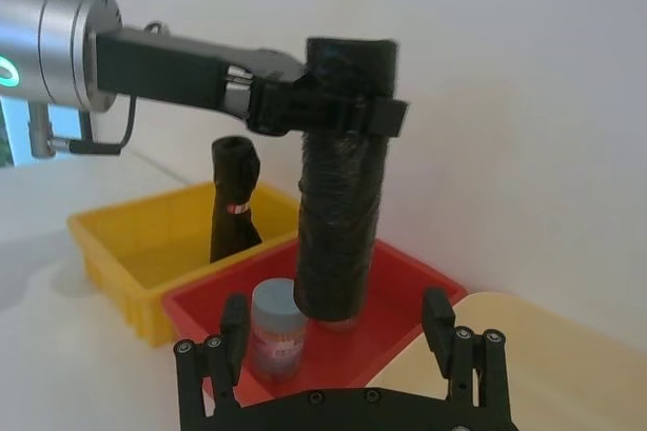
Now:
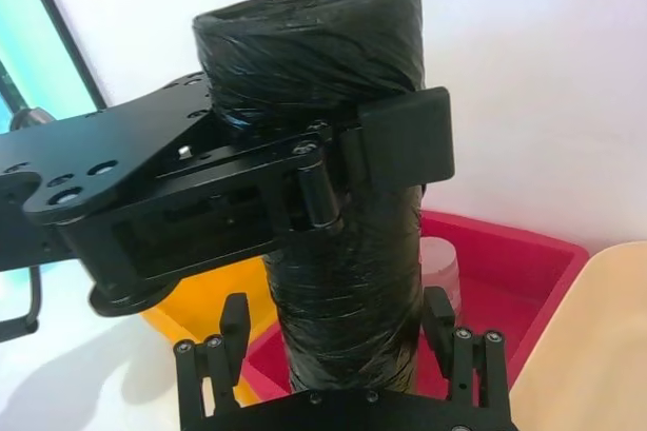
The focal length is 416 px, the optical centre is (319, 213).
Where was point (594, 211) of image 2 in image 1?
[483, 261]
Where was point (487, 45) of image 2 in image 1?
[446, 108]
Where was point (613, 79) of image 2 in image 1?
[523, 164]
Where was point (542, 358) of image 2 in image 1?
[415, 352]
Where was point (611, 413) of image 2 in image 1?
hidden
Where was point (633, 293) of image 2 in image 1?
hidden
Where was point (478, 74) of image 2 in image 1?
[433, 128]
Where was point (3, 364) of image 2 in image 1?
out of view
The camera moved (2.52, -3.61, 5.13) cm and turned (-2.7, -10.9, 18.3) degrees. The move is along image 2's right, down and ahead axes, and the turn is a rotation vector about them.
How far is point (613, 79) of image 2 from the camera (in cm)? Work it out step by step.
In image 1: (523, 164)
Lens distortion: small
Without the rotation = (523, 164) rotated by (2.7, 10.9, -18.3) degrees = (600, 54)
Shift in y = 54 - 79 = -25 px
Pixels from centre = 54 - 213 = -159 px
Depth = (focal length * move down - pixels from centre * move ahead) / shift = (416 * (-3.61) - (-159) * 5.13) / (-25) = (-1501.76 - (-815.67)) / (-25) = -686.09 / (-25) = 27.4 cm
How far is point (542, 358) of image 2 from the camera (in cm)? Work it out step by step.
In image 1: (415, 352)
Lens distortion: small
Without the rotation = (415, 352) rotated by (2.7, 10.9, -18.3) degrees = (539, 288)
Shift in y = 288 - 358 = -70 px
Pixels from centre = 288 - 213 = 75 px
Depth = (focal length * move down - pixels from centre * move ahead) / shift = (416 * (-3.61) - 75 * 5.13) / (-70) = (-1501.76 - 384.75) / (-70) = -1886.51 / (-70) = 27.0 cm
